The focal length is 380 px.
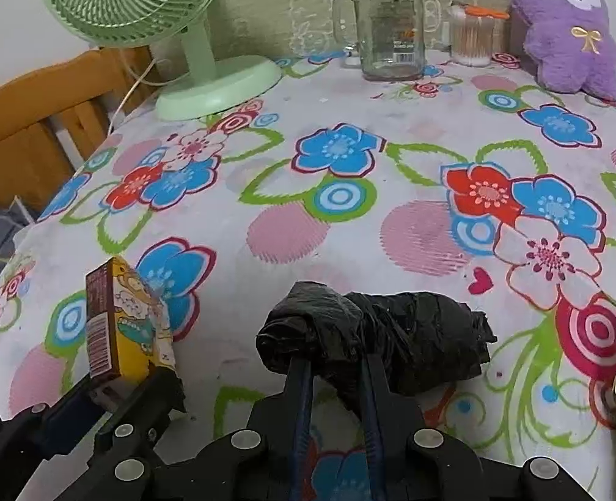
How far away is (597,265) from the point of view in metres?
0.174

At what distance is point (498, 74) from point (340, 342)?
422 millimetres

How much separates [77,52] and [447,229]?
0.676 meters

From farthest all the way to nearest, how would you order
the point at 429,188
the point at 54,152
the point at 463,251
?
the point at 54,152 → the point at 429,188 → the point at 463,251

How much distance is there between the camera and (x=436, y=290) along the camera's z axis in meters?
0.186

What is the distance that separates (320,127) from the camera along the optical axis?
1.081 feet

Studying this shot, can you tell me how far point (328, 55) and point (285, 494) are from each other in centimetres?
54.0

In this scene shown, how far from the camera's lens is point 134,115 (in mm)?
473

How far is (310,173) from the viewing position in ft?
0.917

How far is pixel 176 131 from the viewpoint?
1.287 feet

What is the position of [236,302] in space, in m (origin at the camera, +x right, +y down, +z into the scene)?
(-0.040, 0.028, 0.205)

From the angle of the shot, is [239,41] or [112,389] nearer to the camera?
[112,389]

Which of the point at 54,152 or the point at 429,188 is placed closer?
the point at 429,188

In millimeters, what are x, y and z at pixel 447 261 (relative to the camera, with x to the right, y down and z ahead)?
(77, 6, 198)

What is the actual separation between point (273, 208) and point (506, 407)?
0.190 meters

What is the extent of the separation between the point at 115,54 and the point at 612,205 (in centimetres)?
65.8

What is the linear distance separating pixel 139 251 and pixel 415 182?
20.2 centimetres

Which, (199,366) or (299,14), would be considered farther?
(299,14)

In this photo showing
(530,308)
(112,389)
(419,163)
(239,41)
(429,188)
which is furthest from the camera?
(239,41)

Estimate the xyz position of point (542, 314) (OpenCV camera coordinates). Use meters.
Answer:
(0.119, 0.031, 0.163)

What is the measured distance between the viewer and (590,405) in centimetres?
12.4

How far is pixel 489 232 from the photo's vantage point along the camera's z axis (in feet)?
0.681

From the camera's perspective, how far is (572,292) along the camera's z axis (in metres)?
0.167
